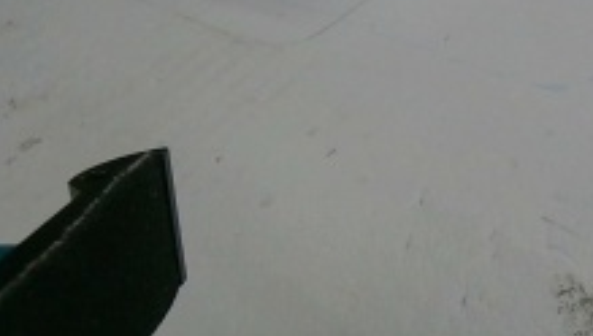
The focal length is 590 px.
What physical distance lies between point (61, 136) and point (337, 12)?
0.14 m

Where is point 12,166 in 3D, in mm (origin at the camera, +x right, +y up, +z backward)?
(-110, 1, -251)

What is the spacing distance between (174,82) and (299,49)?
5.8cm

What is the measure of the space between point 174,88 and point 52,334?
0.691ft

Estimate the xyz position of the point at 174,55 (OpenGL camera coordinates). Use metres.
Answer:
(-0.056, 0.053, -0.288)

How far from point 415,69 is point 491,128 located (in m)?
0.05

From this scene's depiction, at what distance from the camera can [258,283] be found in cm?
19.1

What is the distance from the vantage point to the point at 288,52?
0.28m

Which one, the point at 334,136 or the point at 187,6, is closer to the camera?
the point at 334,136

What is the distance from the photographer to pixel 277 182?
220 millimetres

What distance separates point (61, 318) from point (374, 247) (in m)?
0.13

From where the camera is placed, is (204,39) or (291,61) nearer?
(291,61)

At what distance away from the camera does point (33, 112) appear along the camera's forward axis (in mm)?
275

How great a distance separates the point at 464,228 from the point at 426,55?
9.8 cm

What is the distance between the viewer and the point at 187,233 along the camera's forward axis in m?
0.21

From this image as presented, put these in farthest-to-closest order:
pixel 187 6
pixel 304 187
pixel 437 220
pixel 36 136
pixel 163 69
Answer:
1. pixel 187 6
2. pixel 163 69
3. pixel 36 136
4. pixel 304 187
5. pixel 437 220

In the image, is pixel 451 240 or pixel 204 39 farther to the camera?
pixel 204 39

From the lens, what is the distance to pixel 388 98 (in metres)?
0.24

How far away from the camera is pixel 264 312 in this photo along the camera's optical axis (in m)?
0.18

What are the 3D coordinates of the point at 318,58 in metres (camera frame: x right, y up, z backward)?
(0.010, 0.050, -0.269)

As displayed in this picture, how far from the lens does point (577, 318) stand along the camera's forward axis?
161mm

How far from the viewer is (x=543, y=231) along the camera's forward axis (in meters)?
0.18

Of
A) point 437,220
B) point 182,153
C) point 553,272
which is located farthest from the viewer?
point 182,153
